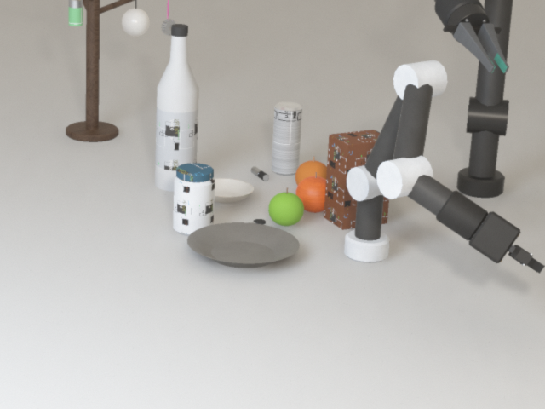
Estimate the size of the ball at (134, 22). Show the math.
True size ~ 5.5 cm
Opposite edges: (126, 31), (145, 12)
Size in pixels = sqrt((145 - 126)**2 + (31 - 12)**2) = 27 px
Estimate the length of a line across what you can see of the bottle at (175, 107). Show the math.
True size ~ 7.4 cm
Opposite edges: (157, 107), (198, 108)
Size in pixels = sqrt((198 - 157)**2 + (108 - 107)**2) = 41 px
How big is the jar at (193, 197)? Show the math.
True size ~ 11.5 cm
Opposite edges: (192, 231), (195, 163)
Size in pixels = sqrt((195 - 192)**2 + (231 - 163)**2) = 68 px
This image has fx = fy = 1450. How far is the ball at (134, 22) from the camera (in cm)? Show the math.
Depth = focal length * true size / size in pixels = 1450 * 5.5 / 27 = 295.4 cm
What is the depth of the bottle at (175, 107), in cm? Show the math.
Depth = focal length * true size / size in pixels = 1450 * 7.4 / 41 = 261.7 cm
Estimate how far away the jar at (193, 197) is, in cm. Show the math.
Depth = focal length * true size / size in pixels = 1450 * 11.5 / 68 = 245.2 cm
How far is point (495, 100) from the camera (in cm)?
267.4
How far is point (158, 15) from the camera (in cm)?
404.2
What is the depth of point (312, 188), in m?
2.558
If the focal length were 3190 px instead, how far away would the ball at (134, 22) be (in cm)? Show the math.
Depth = focal length * true size / size in pixels = 3190 * 5.5 / 27 = 649.8 cm
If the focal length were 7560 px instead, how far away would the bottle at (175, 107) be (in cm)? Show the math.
Depth = focal length * true size / size in pixels = 7560 * 7.4 / 41 = 1364.5 cm
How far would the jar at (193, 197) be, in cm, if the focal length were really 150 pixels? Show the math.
Depth = focal length * true size / size in pixels = 150 * 11.5 / 68 = 25.4 cm
